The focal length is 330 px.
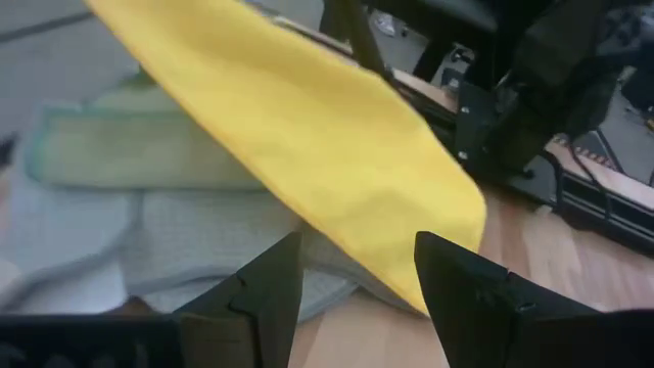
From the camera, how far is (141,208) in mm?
199

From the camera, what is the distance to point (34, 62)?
4.572ft

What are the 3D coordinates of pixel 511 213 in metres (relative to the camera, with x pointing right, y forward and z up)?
(0.195, 0.350, -0.029)

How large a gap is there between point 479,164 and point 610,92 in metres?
0.122

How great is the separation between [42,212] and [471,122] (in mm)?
412

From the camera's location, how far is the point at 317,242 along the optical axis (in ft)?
0.745

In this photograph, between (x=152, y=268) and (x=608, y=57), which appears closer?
(x=152, y=268)

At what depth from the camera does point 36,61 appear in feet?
4.601

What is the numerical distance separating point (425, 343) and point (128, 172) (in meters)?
0.222

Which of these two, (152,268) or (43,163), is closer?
(152,268)

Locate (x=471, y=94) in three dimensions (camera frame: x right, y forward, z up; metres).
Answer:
(0.200, 0.460, 0.126)

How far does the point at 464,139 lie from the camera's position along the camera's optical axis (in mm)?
372

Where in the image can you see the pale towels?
(153, 204)

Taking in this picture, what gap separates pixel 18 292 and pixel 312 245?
0.499 ft

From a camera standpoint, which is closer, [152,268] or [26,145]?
[152,268]

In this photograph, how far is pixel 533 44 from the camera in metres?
0.290

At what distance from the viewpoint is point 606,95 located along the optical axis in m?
0.288

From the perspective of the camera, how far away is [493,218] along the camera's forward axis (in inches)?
13.19
